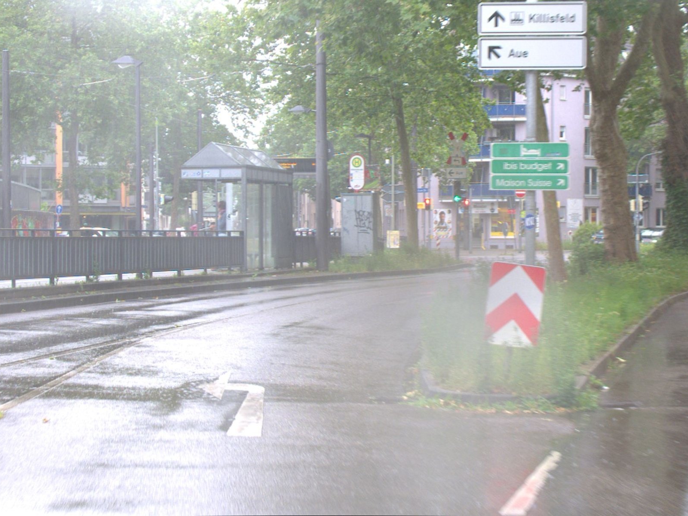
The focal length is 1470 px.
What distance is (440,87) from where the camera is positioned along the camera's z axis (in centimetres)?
1894

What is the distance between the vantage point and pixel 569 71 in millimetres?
18731

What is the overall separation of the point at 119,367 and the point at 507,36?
22.3 ft

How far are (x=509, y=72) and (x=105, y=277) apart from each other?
11.6m

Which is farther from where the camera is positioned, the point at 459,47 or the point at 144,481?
the point at 459,47

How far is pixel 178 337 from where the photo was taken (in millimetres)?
19291

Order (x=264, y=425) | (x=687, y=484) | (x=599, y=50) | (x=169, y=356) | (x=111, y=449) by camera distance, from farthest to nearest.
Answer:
(x=599, y=50), (x=169, y=356), (x=687, y=484), (x=264, y=425), (x=111, y=449)

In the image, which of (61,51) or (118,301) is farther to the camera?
(61,51)

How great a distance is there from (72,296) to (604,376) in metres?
14.3

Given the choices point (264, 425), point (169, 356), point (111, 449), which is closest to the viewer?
point (111, 449)

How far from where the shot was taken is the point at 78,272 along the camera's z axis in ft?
87.9

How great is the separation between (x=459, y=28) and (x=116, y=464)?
414 inches

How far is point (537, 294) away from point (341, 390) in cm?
200

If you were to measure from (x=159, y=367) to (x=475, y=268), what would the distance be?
4.14 metres

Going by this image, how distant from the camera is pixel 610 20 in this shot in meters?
18.6

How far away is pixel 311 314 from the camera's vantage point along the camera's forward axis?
1364 cm

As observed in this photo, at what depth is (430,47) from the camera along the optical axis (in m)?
18.9

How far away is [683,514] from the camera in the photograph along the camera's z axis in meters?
13.1

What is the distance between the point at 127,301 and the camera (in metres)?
27.2

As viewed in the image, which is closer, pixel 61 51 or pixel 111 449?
pixel 111 449

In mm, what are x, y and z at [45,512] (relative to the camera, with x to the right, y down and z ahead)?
(-1619, 1376, 7976)

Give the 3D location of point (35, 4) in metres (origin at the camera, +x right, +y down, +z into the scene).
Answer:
(-14.52, -11.89, 69.18)

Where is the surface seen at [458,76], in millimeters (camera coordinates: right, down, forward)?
(1463, -2313, 18920)
